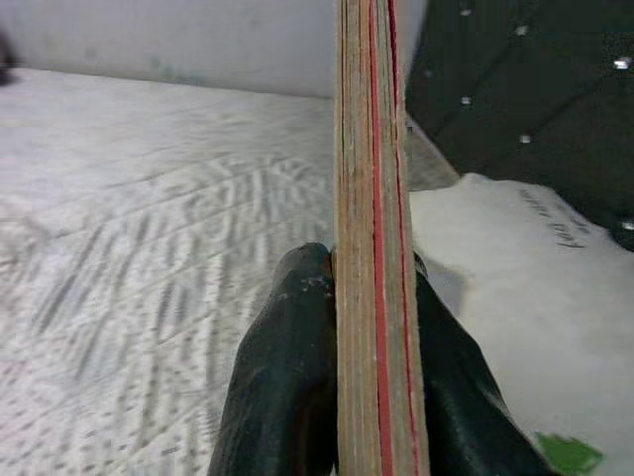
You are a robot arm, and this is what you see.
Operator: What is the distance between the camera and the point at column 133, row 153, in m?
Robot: 0.905 meters
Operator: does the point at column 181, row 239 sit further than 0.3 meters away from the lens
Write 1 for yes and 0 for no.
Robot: 1
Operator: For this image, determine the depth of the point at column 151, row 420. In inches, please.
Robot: 17.3 inches
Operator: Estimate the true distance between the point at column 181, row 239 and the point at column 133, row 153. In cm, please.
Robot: 34.0 centimeters
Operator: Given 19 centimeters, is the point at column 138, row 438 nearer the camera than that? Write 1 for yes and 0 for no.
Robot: 0
